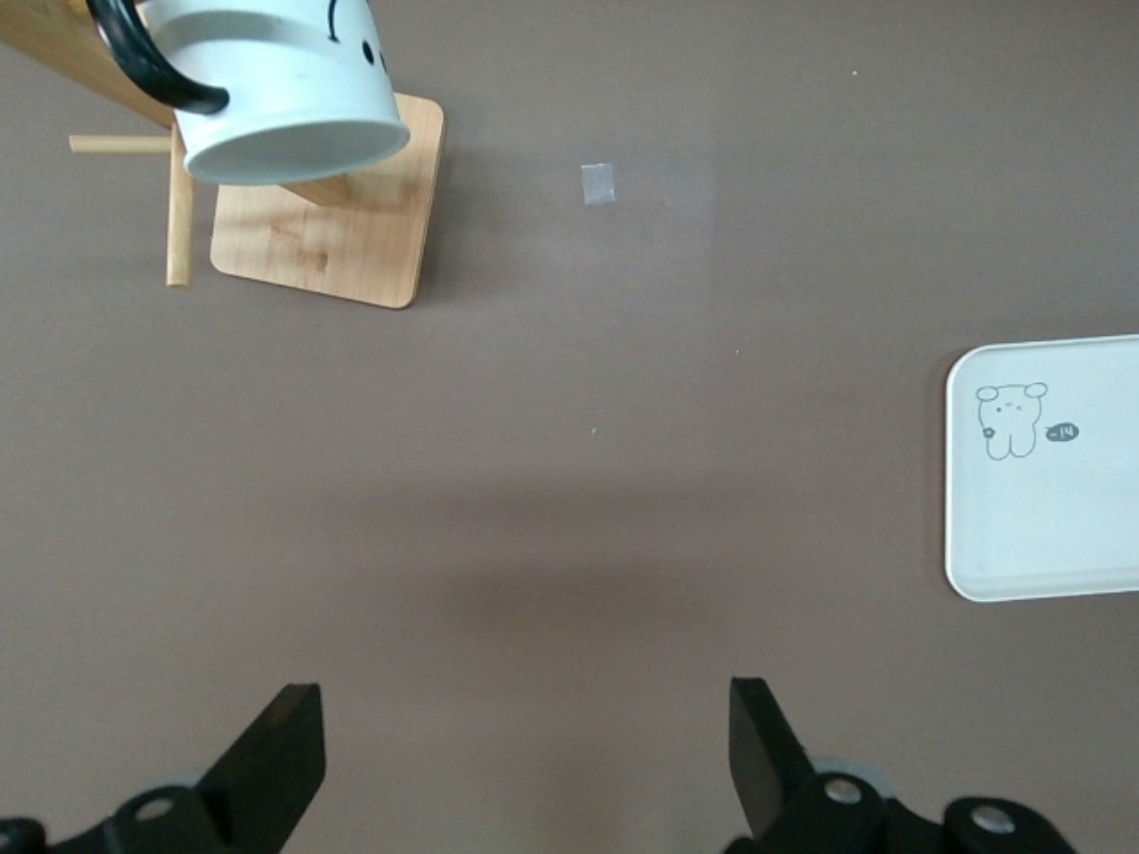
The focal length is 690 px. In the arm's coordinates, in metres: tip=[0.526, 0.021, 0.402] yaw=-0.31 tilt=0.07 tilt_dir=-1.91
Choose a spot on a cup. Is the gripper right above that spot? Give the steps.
Cup: at (274, 84)
Where the gripper would land: (563, 429)
Error right in the picture: about -0.099 m
Error up in the picture: about 0.178 m
Picture right, in the arm's axes = (cos(yaw), sin(yaw)) = (cos(-0.31), sin(-0.31)) = (0.952, -0.305)
Picture up, in the arm's axes = (-sin(yaw), cos(yaw)) = (0.305, 0.952)
Move = error right * picture right + error up * picture up = -0.099 * (0.952, -0.305) + 0.178 * (0.305, 0.952) = (-0.040, 0.200) m
Target = tip + move = (0.526, 0.021) + (-0.040, 0.200) = (0.486, 0.221) m
Distance to move = sqrt((-0.040)^2 + 0.200^2) = 0.204 m
Lined up (within 0.02 m)? 0.204 >= 0.02, so no
